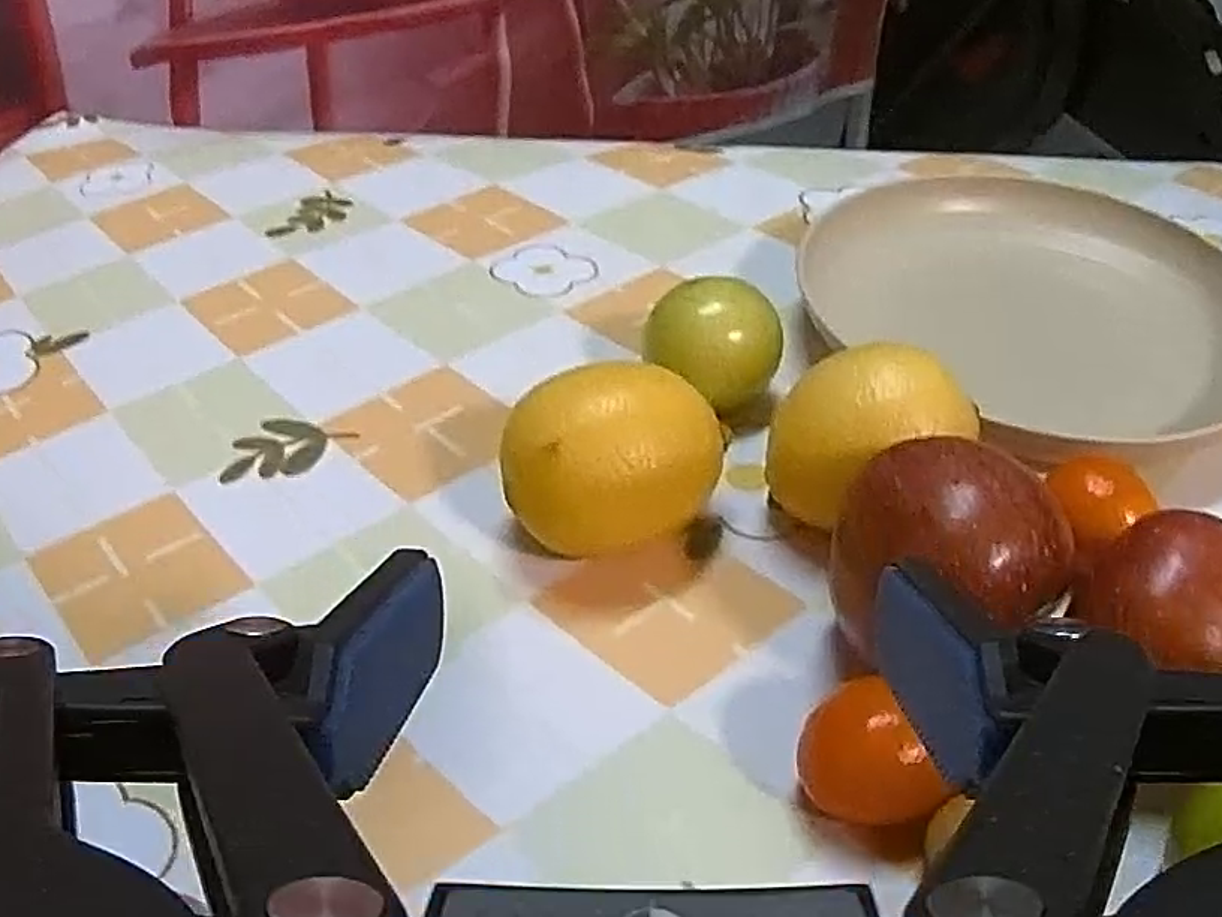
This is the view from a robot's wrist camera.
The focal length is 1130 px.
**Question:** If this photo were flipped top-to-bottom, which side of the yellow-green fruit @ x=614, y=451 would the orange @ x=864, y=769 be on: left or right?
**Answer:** right

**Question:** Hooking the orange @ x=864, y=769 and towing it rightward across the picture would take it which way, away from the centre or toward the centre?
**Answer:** away from the centre

